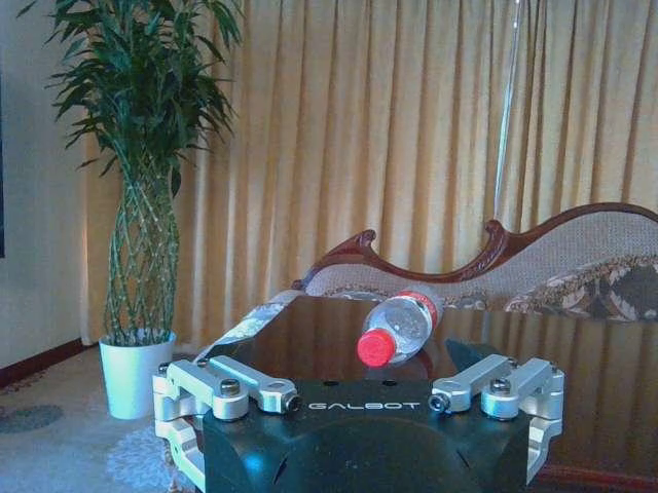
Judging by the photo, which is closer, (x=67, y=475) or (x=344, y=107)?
(x=67, y=475)

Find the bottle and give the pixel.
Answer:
[400,327]

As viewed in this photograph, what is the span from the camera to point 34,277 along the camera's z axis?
86.55 inches

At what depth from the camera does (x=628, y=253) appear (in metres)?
1.649

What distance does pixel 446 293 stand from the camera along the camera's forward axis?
1716 millimetres

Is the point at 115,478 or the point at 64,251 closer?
the point at 115,478

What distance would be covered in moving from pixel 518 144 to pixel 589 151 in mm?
403

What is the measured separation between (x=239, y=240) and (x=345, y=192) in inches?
27.94

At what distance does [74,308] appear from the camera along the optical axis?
2508 millimetres

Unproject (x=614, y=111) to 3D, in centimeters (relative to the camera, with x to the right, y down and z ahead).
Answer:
(157.7, -78.5, 223.3)

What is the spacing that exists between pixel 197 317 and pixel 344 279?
1.191 meters

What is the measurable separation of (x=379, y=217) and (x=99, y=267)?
5.898 ft

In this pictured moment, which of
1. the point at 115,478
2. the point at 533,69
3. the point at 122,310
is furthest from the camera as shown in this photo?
the point at 533,69

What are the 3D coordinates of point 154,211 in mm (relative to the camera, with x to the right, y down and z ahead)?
(-800, -187, 1832)

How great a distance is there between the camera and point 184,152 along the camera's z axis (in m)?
2.421

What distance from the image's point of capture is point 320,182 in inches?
94.53

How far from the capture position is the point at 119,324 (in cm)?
185.7

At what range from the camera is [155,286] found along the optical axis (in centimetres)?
193.7
